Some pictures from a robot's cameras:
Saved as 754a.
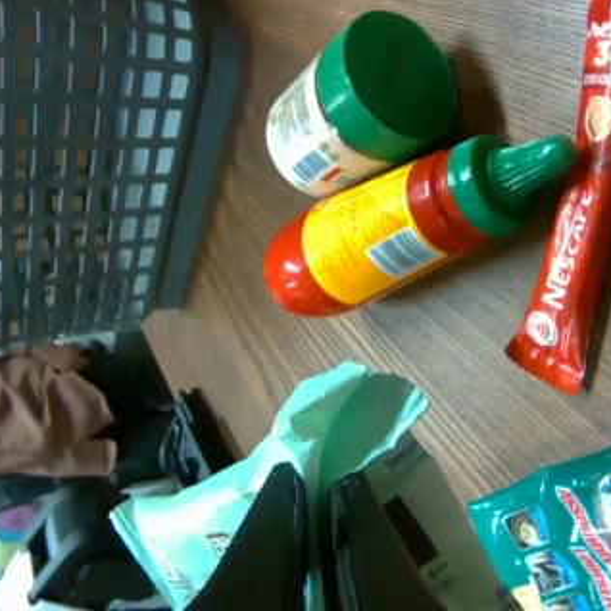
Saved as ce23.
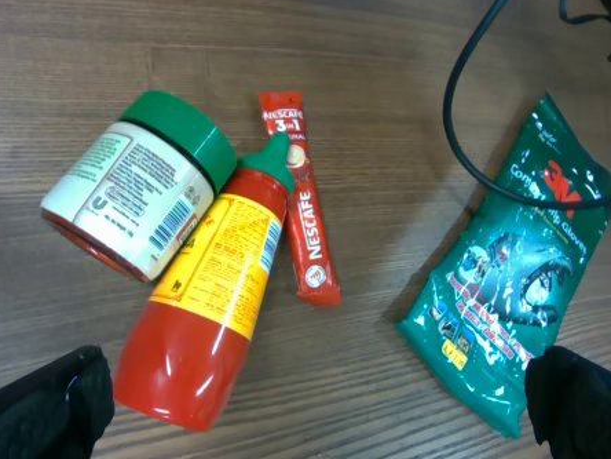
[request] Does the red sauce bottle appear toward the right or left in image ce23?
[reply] left
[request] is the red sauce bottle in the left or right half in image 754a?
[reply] right
